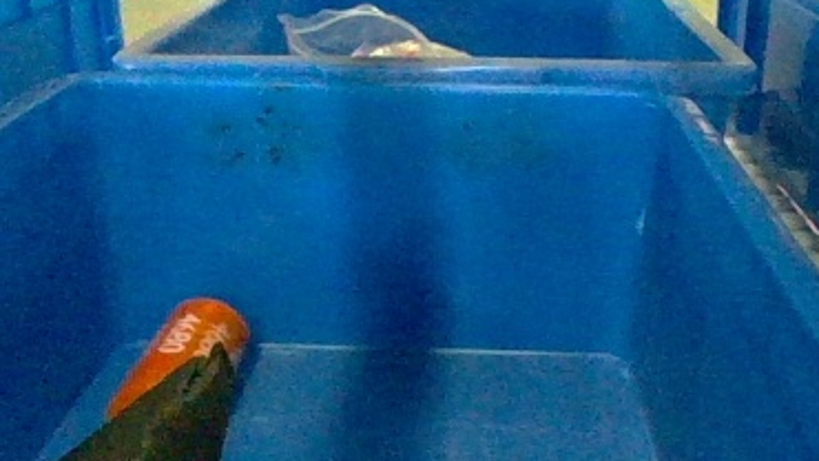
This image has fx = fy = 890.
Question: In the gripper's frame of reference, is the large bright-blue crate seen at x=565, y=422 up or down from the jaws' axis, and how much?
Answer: down by 258 millimetres

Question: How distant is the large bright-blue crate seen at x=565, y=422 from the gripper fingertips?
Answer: 368 millimetres

